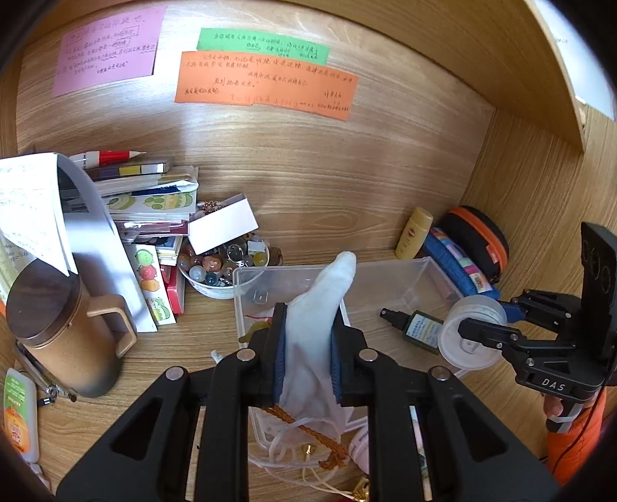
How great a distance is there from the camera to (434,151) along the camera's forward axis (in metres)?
0.336

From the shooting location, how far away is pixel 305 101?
236 mm

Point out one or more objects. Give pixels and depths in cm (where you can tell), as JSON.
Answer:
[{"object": "small dark bottle", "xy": [415, 328], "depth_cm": 24.1}, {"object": "clear plastic bin", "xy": [390, 274]}, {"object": "white drawstring pouch", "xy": [316, 328], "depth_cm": 9.5}, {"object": "brown lidded mug", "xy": [58, 328]}]

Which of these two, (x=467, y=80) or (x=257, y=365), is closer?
(x=257, y=365)

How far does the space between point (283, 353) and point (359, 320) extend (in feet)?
0.707

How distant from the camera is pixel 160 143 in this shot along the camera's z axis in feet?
0.682

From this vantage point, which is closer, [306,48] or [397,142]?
[306,48]

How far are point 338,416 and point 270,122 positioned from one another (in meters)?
0.276

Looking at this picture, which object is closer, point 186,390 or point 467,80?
point 186,390

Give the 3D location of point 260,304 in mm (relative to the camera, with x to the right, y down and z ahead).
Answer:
(-56, 63, 266)

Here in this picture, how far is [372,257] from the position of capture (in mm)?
413

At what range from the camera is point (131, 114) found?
17.1cm

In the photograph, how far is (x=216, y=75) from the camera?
0.184 metres

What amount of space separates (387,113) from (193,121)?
0.808ft

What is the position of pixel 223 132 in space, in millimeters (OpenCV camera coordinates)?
(-95, -131, 230)

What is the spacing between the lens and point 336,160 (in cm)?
30.0

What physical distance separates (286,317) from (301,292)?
0.524 feet

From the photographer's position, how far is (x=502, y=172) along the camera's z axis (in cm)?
32.1
